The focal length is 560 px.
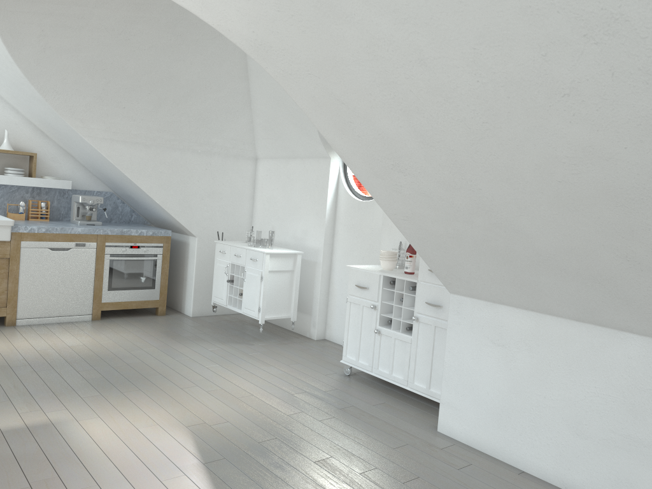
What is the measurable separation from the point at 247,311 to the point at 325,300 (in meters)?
0.81

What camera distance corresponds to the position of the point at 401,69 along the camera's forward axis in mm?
2116

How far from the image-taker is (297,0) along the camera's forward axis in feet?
6.95

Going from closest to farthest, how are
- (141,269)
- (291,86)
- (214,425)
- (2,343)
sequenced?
1. (291,86)
2. (214,425)
3. (2,343)
4. (141,269)

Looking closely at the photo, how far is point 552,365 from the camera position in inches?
122

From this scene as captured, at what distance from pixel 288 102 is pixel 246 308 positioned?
81.2 inches

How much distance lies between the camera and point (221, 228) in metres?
6.56

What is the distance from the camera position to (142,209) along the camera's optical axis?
22.1 ft

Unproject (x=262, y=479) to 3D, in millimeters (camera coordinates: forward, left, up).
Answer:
(2868, 322, -1278)

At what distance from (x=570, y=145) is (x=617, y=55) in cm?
44

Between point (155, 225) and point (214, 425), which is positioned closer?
point (214, 425)

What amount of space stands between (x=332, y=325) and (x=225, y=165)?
223 centimetres

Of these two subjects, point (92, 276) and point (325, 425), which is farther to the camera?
point (92, 276)

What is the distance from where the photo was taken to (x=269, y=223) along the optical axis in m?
6.54

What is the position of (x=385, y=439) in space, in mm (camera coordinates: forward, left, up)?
(3478, -367, -1307)

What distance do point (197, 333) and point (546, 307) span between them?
368cm

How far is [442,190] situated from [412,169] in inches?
6.7

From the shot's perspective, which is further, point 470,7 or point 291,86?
point 291,86

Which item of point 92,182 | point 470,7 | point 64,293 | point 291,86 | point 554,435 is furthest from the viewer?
point 92,182

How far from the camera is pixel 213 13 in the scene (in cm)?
249

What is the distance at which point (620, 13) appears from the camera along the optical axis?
4.80ft

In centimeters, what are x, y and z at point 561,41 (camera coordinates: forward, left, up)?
(163, -68, 54)

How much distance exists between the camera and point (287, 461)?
121 inches
